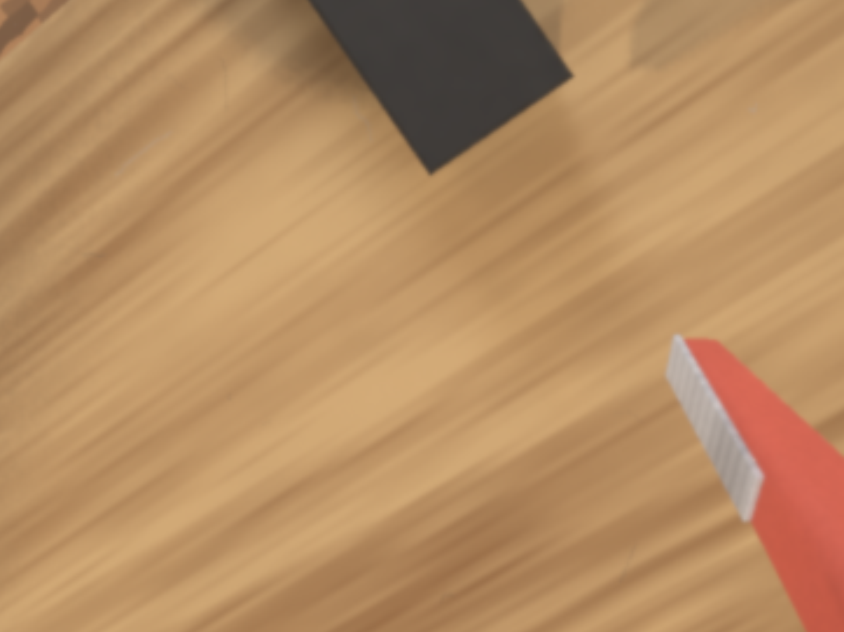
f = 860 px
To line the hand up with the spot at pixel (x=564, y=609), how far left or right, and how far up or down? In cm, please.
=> 5.9 right and 8.2 down
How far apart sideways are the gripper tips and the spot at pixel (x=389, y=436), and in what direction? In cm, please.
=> 2.3 right
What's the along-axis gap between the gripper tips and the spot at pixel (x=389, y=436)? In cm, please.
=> 4.4
